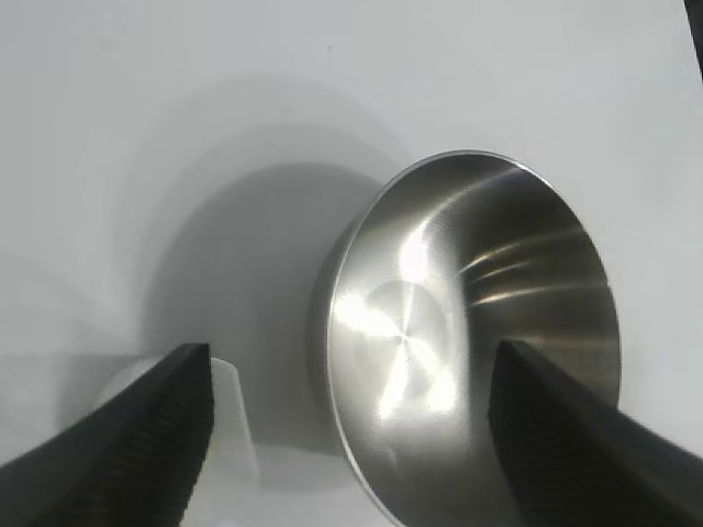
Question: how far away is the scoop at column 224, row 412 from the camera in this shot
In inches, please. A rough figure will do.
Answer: about 12 inches

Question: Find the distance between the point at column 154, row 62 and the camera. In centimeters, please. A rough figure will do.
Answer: about 30 centimeters

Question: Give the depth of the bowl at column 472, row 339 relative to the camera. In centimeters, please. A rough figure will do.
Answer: about 37 centimeters

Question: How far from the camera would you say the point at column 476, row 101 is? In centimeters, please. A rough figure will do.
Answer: about 42 centimeters

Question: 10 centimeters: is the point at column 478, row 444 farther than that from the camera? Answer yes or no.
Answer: yes

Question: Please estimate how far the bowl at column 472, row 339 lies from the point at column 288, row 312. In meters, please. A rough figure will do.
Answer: about 0.13 meters

